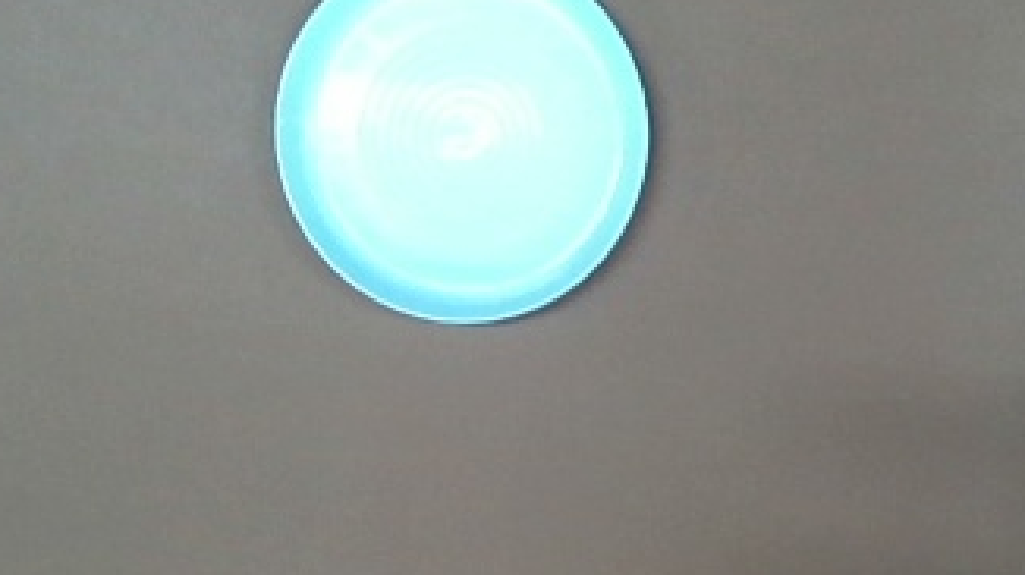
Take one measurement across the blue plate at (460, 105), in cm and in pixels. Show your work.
Actual size ~ 18.2 cm
Edges: (278, 133), (646, 133)
Size in the image = 646 - 278 = 368 px
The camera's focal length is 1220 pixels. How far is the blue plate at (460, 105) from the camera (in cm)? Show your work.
Distance from the camera = focal length * actual size / size in the image = 1220 * 18.2 / 368 = 60.3 cm
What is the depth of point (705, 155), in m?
0.619
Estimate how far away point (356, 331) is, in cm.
63.3
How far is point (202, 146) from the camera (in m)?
0.617
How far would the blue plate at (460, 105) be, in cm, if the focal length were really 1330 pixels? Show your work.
Distance from the camera = focal length * actual size / size in the image = 1330 * 18.2 / 368 = 65.8 cm
